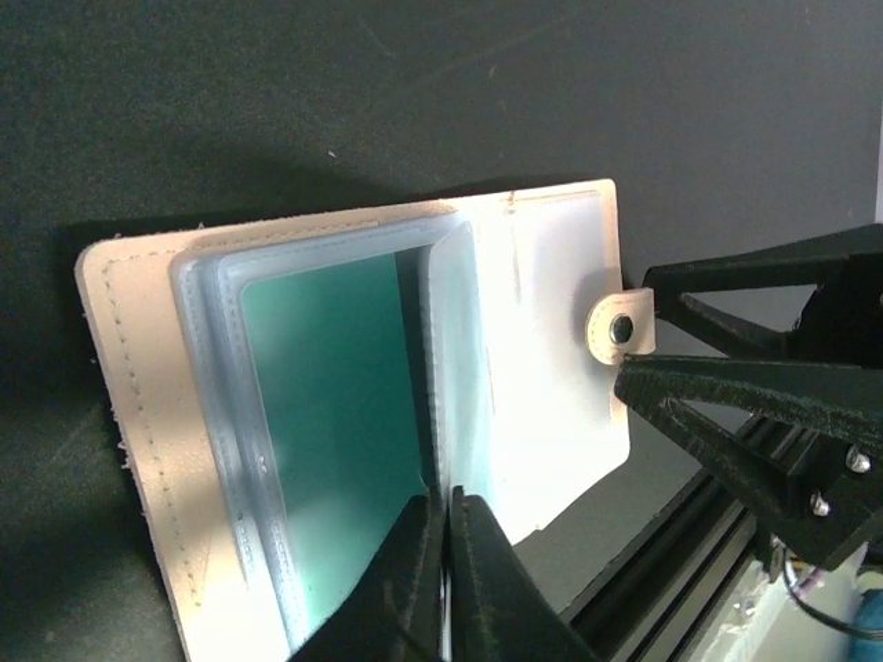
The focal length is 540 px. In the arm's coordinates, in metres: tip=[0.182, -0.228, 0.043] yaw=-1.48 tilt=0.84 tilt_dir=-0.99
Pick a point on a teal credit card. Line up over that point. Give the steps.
Teal credit card: pixel (331, 415)
Spot straight below the gripper: (357, 482)
Offset right in the image: about -0.007 m
Offset up in the image: about 0.016 m
Image right, in the arm's axes = (cos(yaw), sin(yaw)) = (cos(-1.48), sin(-1.48)) = (0.091, -0.996)
Image up, in the arm's axes = (-sin(yaw), cos(yaw)) = (0.996, 0.091)
Move = offset right * image right + offset up * image up = -0.007 * (0.091, -0.996) + 0.016 * (0.996, 0.091) = (0.015, 0.008) m
Goal = tip + move = (0.182, -0.228) + (0.015, 0.008) = (0.197, -0.220) m
Length of the move = sqrt(0.015^2 + 0.008^2) = 0.017 m
Lined up before the move (within 0.02 m)? 0.017 < 0.02, so yes
